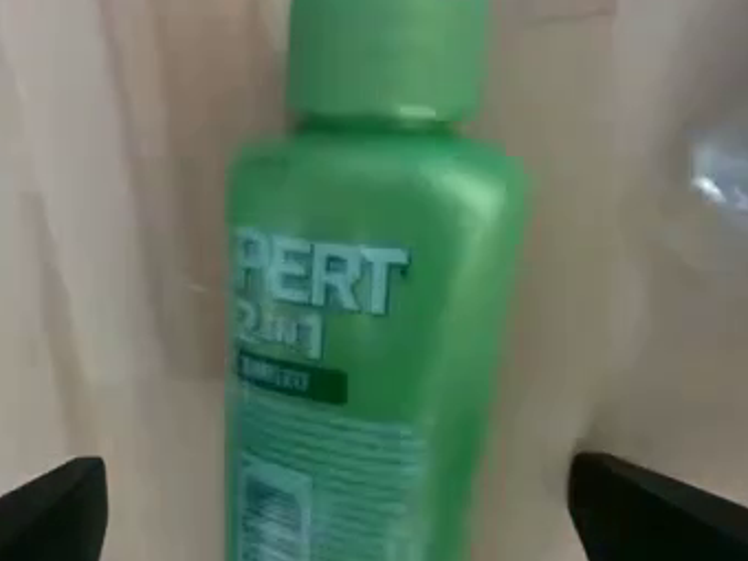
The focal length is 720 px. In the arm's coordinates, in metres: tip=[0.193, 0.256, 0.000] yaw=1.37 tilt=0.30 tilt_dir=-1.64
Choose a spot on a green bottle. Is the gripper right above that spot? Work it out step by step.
Green bottle: pixel (348, 399)
Spot straight below the gripper: (373, 464)
Error right in the image ≈ 0.001 m
Error up in the image ≈ 0.024 m
Image right, in the arm's axes = (cos(yaw), sin(yaw)) = (cos(1.37), sin(1.37)) = (0.199, 0.980)
Image up, in the arm's axes = (-sin(yaw), cos(yaw)) = (-0.980, 0.199)
Move = error right * image right + error up * image up = 0.001 * (0.199, 0.980) + 0.024 * (-0.980, 0.199) = (-0.023, 0.006) m
Target = tip + move = (0.193, 0.256) + (-0.023, 0.006) = (0.170, 0.262) m
Distance to move = sqrt((-0.023)^2 + 0.006^2) = 0.024 m
Lined up (within 0.02 m)? 0.024 >= 0.02, so no
